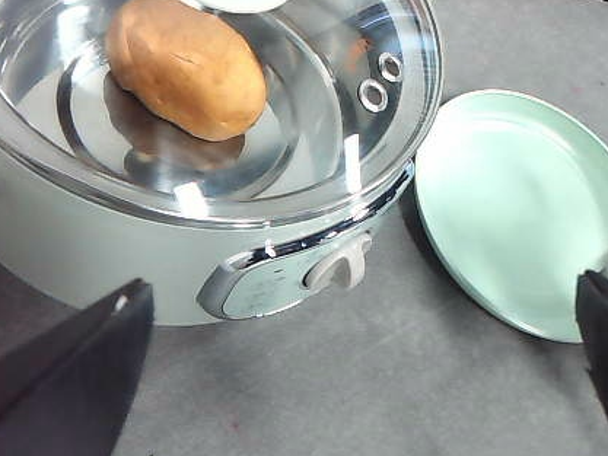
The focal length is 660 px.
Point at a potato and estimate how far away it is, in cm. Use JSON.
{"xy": [191, 69], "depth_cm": 34.1}
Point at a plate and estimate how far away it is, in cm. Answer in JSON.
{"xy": [525, 200], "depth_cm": 51.9}
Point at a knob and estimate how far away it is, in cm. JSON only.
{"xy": [341, 265], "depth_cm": 31.7}
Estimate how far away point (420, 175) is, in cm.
48.4
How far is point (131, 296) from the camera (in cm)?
11.7
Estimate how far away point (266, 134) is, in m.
0.414
